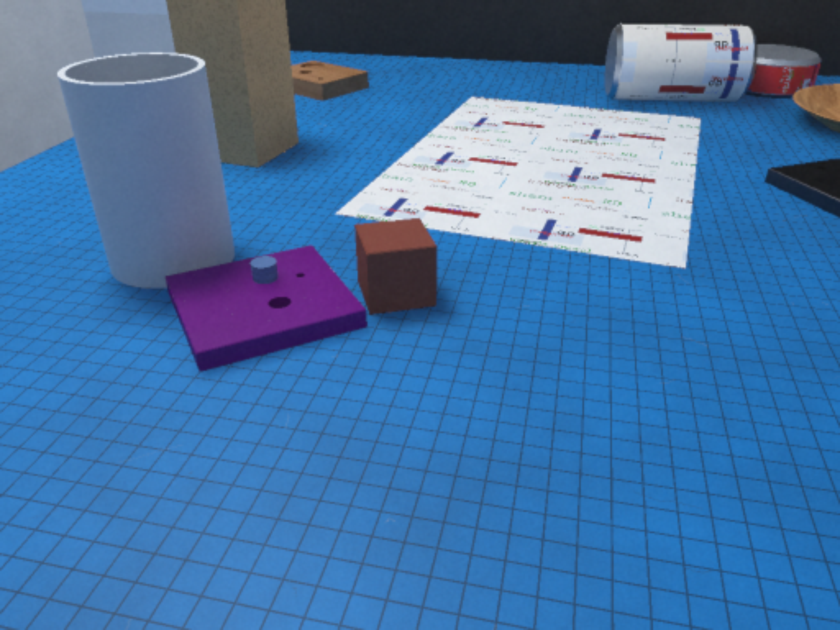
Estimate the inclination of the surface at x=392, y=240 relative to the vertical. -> 90°.
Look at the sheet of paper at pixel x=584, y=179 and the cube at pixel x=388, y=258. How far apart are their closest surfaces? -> 0.06 meters.
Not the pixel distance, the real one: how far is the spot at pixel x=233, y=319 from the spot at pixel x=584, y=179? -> 0.28 meters.
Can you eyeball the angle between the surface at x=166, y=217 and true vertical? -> 0°.
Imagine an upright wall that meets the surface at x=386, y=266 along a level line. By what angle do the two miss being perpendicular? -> 90°.
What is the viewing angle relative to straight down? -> 58°.
